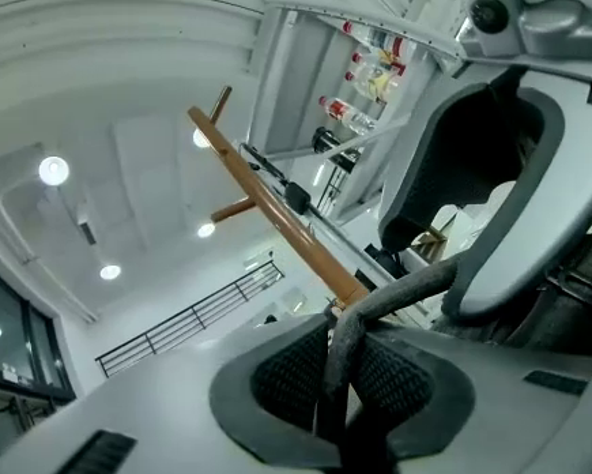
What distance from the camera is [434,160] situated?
0.08 metres

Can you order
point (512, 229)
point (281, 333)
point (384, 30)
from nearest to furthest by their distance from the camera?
1. point (512, 229)
2. point (281, 333)
3. point (384, 30)

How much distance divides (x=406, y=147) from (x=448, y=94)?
0.118 feet

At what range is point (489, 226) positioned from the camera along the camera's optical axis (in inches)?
1.95

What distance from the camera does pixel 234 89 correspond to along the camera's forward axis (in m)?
1.33

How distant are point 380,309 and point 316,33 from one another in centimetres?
85.3

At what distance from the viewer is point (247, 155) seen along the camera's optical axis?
2.534 ft

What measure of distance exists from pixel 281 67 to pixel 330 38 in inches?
9.22

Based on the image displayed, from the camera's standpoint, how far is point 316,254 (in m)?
0.25

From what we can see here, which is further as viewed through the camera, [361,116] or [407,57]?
[361,116]

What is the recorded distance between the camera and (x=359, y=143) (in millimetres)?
447

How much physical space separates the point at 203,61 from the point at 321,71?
1.04 m

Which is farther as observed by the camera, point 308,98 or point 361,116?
point 308,98

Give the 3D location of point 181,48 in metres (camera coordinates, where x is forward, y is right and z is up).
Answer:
(0.961, -0.796, 1.164)

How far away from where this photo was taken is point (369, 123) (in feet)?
1.55

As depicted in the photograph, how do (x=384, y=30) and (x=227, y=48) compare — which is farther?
(x=227, y=48)

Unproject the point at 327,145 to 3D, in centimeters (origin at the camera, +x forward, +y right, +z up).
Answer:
(60.3, 9.3, 29.0)

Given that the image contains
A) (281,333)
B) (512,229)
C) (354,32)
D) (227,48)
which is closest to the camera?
(512,229)

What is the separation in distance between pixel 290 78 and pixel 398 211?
77.7 cm

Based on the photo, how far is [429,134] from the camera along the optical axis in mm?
77

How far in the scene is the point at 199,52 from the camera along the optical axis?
1050 mm

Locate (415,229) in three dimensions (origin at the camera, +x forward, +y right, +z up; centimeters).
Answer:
(9.3, 6.1, 0.3)

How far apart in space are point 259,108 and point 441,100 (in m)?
0.77
